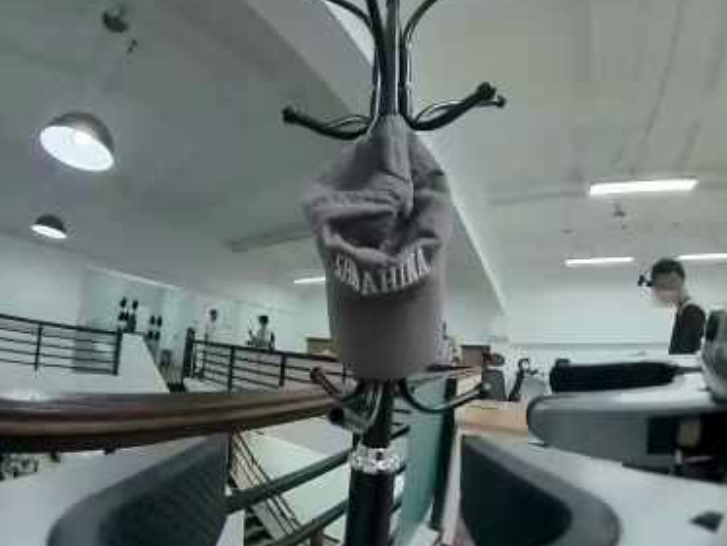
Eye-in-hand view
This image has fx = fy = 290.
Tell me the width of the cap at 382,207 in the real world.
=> Approximately 10.5 cm.
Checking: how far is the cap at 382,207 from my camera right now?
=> About 22.7 cm from the camera.
